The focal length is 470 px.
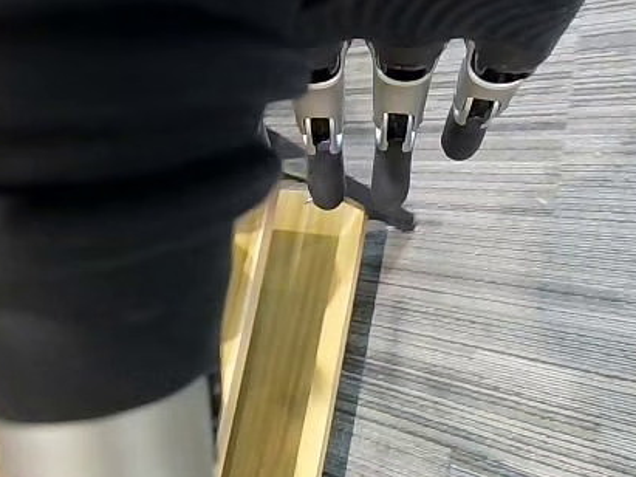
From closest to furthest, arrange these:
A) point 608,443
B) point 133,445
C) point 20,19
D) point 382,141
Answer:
point 20,19
point 133,445
point 382,141
point 608,443

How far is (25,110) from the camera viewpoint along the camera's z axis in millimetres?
39

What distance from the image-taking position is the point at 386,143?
0.509 feet

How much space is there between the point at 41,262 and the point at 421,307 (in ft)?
1.96

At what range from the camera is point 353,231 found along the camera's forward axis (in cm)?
57.8

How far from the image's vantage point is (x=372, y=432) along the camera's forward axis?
0.63 m

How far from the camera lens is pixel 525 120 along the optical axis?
56.2 cm

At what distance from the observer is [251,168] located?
2.16 inches

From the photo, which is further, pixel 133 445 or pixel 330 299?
pixel 330 299

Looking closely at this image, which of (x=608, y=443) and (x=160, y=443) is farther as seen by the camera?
(x=608, y=443)

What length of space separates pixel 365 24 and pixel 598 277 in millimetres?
530

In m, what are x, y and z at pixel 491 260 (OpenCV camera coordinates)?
(0.217, 0.028, 0.568)

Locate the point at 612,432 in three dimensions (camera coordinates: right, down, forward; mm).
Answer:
(307, 203, 472)

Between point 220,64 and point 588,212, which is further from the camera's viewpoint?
point 588,212

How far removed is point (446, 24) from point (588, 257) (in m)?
0.52

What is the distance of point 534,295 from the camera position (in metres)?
0.53

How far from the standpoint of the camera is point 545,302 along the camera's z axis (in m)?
0.53

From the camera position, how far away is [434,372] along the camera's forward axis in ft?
1.94

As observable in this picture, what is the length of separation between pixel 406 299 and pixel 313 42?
0.58 m

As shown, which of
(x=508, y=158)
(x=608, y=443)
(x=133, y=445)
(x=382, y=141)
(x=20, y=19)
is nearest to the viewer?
(x=20, y=19)

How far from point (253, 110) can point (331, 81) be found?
8.0 centimetres

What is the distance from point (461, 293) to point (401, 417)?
0.587ft

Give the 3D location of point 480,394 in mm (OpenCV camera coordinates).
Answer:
(195, 186, 555)
